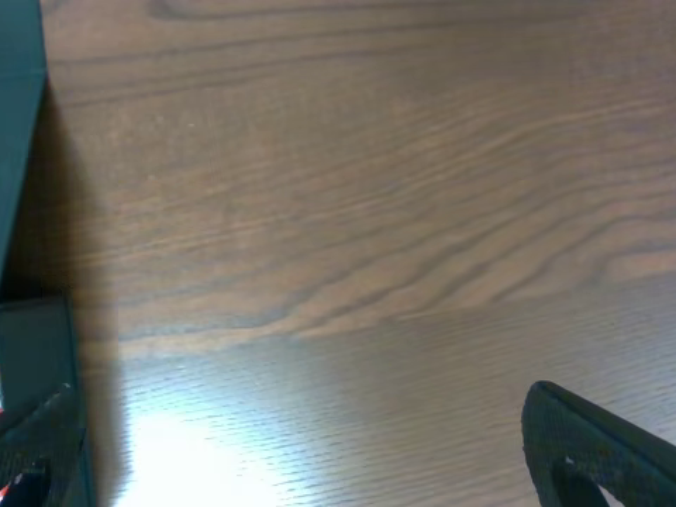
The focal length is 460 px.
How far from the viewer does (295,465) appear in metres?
0.33

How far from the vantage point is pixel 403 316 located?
1.096 feet

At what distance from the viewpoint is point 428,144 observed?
0.33 metres

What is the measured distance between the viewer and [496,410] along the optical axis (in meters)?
0.34

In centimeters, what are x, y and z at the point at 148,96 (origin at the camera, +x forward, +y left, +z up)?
(32.1, 13.9, 11.5)

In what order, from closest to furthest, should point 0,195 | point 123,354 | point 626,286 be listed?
point 0,195 → point 123,354 → point 626,286

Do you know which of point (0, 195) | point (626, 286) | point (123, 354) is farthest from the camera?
point (626, 286)

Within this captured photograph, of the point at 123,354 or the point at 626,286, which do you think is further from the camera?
the point at 626,286

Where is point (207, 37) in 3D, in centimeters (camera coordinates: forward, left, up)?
(32.3, 9.5, 15.8)

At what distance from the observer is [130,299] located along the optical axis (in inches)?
12.67

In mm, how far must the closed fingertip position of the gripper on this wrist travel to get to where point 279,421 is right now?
253

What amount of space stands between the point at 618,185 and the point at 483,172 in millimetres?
96

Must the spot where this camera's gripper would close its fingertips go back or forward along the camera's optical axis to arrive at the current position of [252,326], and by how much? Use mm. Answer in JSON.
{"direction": "forward", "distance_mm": 233}

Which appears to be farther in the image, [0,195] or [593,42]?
[593,42]

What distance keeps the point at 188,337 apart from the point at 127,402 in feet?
0.22

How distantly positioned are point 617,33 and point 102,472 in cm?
49.1

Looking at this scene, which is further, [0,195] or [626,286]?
[626,286]

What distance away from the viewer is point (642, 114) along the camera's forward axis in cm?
34.3

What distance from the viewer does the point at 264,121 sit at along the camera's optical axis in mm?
326

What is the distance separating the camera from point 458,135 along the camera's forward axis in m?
0.34

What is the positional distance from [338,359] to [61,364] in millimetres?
197

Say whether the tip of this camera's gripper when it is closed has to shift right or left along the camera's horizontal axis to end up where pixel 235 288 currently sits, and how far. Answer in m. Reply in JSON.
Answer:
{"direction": "left", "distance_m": 0.065}

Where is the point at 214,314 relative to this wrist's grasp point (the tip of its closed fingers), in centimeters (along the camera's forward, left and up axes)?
(23.1, 8.1, -1.0)

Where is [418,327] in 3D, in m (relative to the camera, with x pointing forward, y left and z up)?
(0.335, -0.057, -0.053)

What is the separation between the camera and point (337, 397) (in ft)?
1.09

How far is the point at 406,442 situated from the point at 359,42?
0.29 m

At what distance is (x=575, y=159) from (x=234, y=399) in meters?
0.30
